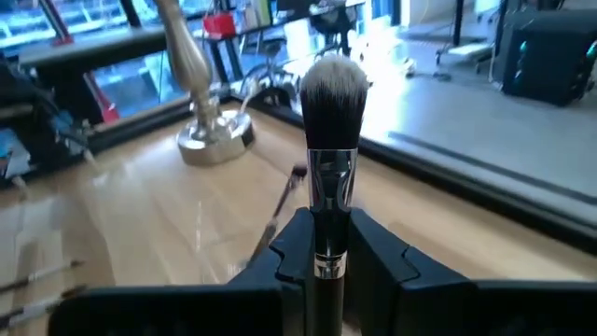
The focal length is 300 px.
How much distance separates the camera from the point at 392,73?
3.28m

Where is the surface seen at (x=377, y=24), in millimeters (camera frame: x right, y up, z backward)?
(1037, 2043, -4250)

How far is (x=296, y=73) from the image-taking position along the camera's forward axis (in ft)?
12.08

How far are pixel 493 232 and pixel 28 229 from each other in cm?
55.1

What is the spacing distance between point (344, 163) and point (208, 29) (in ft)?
7.91

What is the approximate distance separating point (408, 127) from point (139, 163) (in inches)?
81.89

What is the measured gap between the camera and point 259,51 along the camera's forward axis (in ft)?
10.25

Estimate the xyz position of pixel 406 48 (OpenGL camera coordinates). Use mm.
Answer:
(1297, 1528, -3852)

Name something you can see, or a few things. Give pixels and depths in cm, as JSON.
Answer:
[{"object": "fluffy brush", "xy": [332, 111], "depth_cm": 8.8}]

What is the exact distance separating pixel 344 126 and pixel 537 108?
2760 millimetres

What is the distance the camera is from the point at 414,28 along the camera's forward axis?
4.35m

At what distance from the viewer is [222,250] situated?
1.019ft

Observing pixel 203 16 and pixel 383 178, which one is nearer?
pixel 383 178

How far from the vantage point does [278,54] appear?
133.03 inches

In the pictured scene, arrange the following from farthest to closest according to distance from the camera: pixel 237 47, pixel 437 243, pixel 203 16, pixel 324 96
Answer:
pixel 237 47 > pixel 203 16 > pixel 437 243 > pixel 324 96

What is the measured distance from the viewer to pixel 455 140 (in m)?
2.02

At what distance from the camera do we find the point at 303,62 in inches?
145.22

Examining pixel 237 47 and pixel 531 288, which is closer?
pixel 531 288
